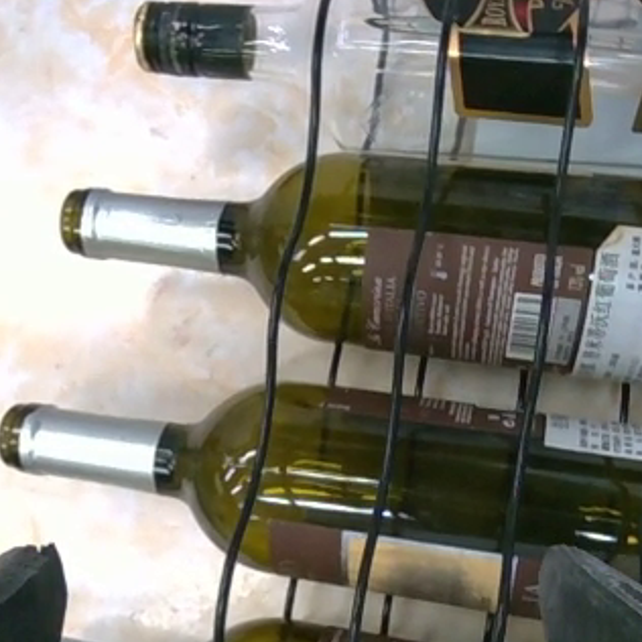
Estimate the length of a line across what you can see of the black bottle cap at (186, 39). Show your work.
True size ≈ 5.0 cm
Opposite edges: (134, 36), (251, 43)
Size in pixels = √((251 - 134)² + (43 - 36)²) = 117 px
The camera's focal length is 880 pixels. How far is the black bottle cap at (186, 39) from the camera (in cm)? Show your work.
Depth = focal length · true size / size in pixels = 880 · 5.0 / 117 = 37.6 cm
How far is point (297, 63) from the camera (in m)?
0.36
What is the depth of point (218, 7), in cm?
36.1
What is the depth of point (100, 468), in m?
0.35
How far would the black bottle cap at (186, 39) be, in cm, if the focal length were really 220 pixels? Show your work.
Depth = focal length · true size / size in pixels = 220 · 5.0 / 117 = 9.4 cm
